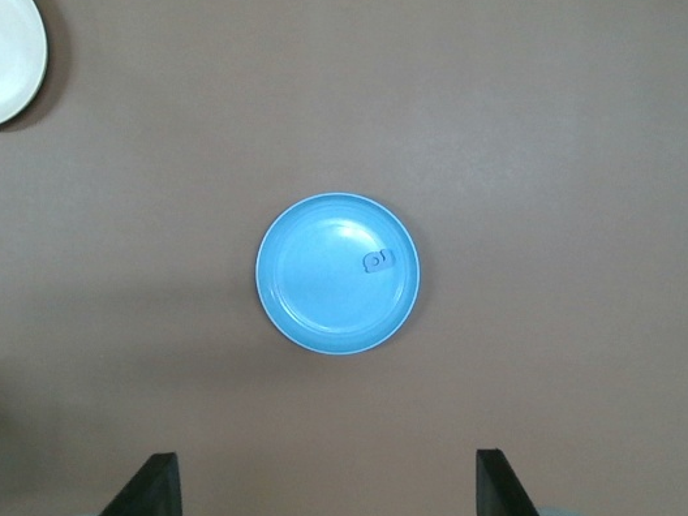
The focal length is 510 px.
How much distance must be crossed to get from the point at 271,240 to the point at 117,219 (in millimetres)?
200

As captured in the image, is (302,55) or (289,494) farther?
(289,494)

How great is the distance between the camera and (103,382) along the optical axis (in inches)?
26.09

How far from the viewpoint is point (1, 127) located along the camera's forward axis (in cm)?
64.0

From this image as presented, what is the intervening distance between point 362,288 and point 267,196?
6.45 inches

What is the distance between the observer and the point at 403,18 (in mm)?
602

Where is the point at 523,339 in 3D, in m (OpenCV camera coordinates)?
(0.227, 0.103, 0.626)

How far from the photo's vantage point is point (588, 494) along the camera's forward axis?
0.64 m

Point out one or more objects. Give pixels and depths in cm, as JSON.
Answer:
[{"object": "blue plate", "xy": [321, 287], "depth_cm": 62.8}]

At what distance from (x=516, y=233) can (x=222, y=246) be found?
0.37 m

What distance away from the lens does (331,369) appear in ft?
2.11

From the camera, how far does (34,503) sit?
68.5cm

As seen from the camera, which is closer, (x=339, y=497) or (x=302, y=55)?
(x=302, y=55)

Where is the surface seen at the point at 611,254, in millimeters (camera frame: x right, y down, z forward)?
(332, -4, 610)

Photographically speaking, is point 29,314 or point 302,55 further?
point 29,314

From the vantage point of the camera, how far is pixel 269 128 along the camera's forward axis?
62.2 centimetres

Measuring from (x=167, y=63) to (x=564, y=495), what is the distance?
2.449ft

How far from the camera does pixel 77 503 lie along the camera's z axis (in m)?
0.68
